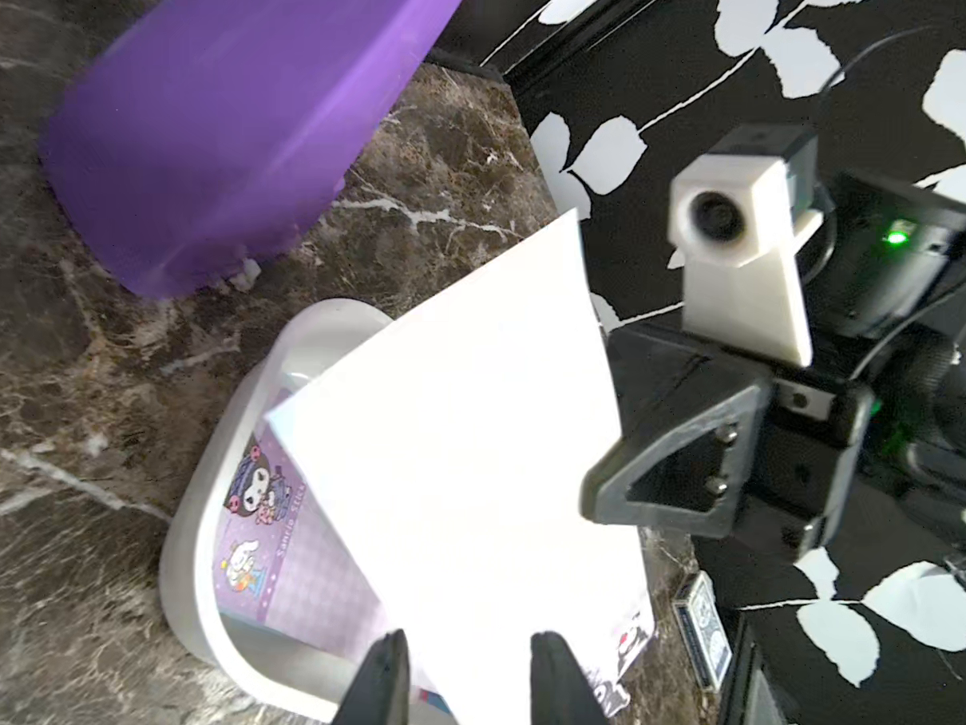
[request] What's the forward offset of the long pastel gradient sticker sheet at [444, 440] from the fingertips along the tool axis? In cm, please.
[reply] Around 5.4 cm.
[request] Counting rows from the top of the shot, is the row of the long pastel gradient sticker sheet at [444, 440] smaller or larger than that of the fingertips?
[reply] Smaller.
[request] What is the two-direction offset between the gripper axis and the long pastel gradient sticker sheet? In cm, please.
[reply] 0.4 cm to the left / 0.5 cm up.
